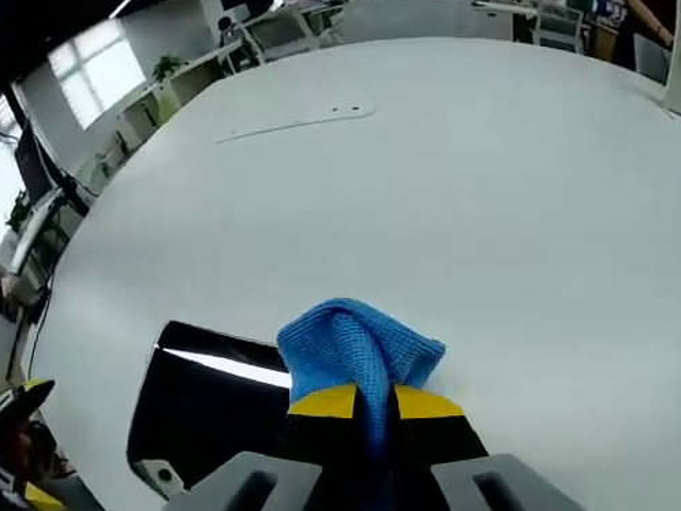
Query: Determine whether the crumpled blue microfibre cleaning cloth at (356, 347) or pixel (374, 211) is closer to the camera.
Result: Should be the crumpled blue microfibre cleaning cloth at (356, 347).
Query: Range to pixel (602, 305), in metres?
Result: Approximately 0.153 metres.
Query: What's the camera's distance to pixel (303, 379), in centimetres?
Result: Its depth is about 12.0 centimetres.
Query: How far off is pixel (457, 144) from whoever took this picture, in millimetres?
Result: Roughly 300 millimetres.
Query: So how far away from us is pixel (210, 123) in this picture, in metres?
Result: Roughly 0.538 metres.
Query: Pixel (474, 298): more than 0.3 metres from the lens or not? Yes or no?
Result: No
